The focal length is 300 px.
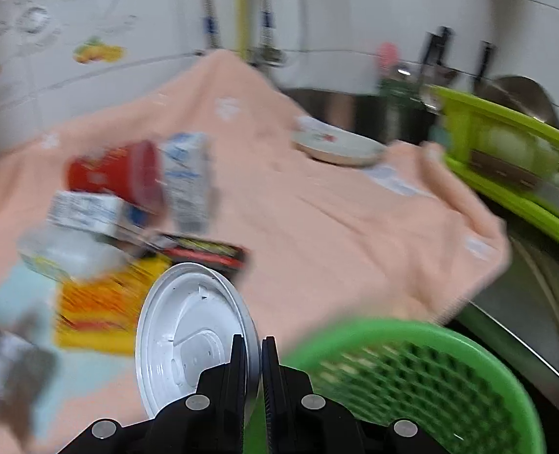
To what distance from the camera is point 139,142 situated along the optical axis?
0.934 ft

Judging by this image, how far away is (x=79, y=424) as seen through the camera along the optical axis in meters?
0.14

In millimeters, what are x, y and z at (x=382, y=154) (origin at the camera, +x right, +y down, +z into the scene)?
(204, -146, 560)

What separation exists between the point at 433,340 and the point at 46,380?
0.35 metres

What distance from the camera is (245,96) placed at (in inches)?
21.98

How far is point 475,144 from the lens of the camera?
0.38 m

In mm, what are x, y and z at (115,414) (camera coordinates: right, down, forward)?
(-109, 123, 150)

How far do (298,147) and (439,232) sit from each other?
31.8 centimetres

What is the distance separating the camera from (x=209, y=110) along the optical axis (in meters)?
0.55

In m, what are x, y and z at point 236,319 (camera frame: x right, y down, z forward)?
(-0.018, 0.040, 0.124)

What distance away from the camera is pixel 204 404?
70 mm

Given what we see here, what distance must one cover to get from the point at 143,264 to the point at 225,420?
20.6cm

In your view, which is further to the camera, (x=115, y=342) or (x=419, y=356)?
(x=419, y=356)

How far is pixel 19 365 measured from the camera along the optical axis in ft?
0.55

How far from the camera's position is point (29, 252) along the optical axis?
0.26m

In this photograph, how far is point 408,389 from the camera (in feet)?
0.93

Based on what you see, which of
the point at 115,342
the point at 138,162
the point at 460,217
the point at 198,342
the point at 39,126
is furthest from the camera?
the point at 39,126

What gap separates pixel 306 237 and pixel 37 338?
0.958 ft

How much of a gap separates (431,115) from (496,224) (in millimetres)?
350

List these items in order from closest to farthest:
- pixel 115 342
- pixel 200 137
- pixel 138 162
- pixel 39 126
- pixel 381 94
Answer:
pixel 115 342
pixel 138 162
pixel 200 137
pixel 39 126
pixel 381 94

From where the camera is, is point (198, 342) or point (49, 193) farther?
point (49, 193)

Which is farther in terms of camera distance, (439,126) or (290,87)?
(290,87)

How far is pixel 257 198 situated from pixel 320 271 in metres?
0.16
